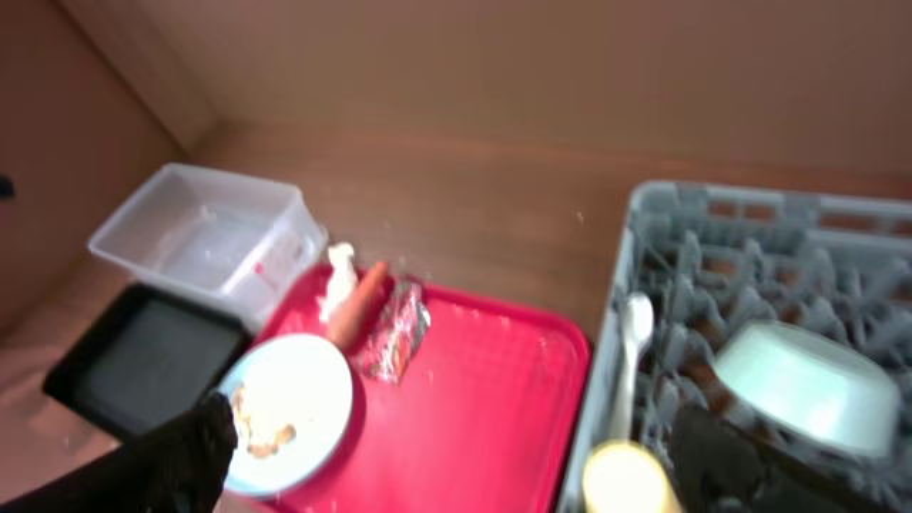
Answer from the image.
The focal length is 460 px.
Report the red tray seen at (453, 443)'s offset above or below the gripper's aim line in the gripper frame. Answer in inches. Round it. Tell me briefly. Move 12 inches down.
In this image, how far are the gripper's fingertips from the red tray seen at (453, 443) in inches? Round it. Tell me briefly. The gap is 16 inches.
